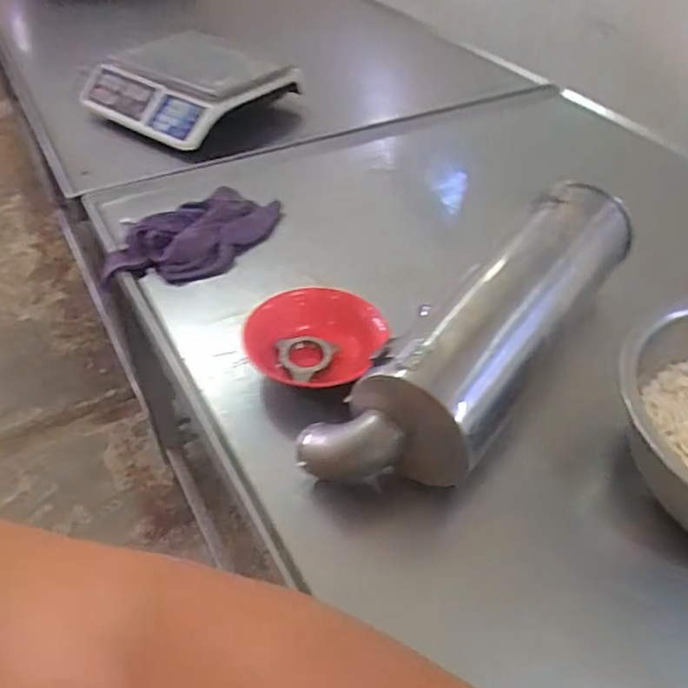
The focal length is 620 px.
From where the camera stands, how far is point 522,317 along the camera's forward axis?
0.69 meters

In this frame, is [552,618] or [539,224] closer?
[552,618]

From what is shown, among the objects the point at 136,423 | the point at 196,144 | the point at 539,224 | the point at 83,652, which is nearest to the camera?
the point at 83,652

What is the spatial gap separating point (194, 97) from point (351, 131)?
301mm

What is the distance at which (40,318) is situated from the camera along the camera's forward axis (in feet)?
6.05

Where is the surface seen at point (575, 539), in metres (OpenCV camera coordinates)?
(0.245, 0.207, 0.652)

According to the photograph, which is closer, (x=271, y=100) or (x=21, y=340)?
(x=271, y=100)

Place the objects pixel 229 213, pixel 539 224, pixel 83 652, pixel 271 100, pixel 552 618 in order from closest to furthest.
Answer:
pixel 83 652 < pixel 552 618 < pixel 539 224 < pixel 229 213 < pixel 271 100

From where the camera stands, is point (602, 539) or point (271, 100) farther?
point (271, 100)

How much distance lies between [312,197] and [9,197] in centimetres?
149.4

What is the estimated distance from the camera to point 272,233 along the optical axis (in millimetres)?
977

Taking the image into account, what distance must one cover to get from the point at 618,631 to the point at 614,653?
0.02m

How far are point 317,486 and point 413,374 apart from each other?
0.557 feet

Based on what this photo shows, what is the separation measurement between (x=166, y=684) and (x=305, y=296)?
1.884 ft

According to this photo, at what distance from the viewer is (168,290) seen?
866 mm

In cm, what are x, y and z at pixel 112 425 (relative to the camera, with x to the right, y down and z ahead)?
(-61.5, 21.6, 163.4)

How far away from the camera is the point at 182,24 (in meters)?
1.29

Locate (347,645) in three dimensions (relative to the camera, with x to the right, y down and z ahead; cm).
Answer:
(0.2, 13.4, 27.3)

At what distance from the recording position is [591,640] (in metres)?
0.57

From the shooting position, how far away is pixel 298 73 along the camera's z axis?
127.6 cm

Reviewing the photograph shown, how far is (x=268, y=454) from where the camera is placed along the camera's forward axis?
2.179ft

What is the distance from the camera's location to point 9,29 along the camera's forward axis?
1786 millimetres

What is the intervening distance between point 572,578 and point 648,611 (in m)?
0.07
